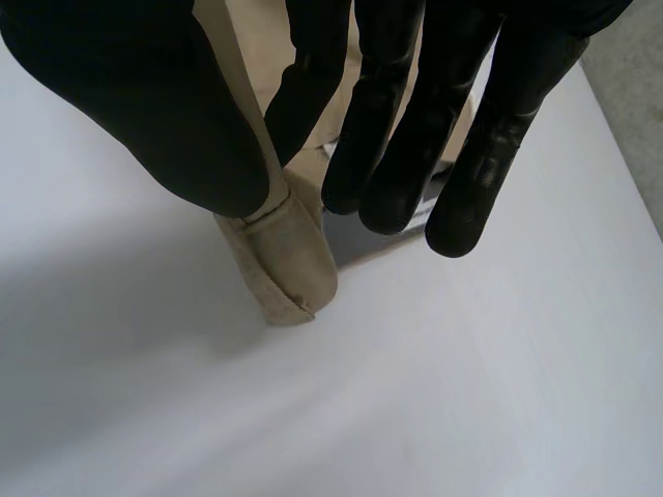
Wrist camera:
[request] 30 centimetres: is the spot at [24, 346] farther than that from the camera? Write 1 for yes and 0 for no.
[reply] 0
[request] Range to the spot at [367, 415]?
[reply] The camera is 26.2 centimetres from the spot at [367, 415].
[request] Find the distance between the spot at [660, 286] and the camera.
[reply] That's 60.5 centimetres.
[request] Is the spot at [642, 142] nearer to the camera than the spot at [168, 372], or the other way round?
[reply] The spot at [168, 372], by the look of it.
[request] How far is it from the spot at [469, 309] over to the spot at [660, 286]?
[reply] Around 46.1 centimetres.
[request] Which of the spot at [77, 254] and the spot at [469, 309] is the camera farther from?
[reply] It's the spot at [469, 309].
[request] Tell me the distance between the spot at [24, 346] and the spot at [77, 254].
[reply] Estimated: 4.7 centimetres.
